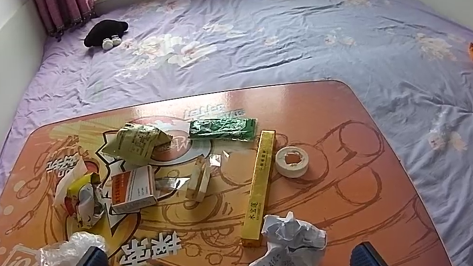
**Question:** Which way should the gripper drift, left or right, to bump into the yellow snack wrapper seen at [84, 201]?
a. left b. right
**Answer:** a.

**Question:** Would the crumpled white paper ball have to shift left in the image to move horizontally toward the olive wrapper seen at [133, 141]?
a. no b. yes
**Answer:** b.

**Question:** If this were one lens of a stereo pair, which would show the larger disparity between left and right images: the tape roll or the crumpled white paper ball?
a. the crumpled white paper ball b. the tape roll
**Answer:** a.

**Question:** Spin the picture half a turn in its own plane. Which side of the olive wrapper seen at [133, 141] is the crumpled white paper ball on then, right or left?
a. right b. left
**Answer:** b.

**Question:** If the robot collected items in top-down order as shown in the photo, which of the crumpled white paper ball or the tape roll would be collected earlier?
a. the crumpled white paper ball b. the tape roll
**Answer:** b.

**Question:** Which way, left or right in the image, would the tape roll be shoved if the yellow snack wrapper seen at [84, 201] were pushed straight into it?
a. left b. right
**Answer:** b.

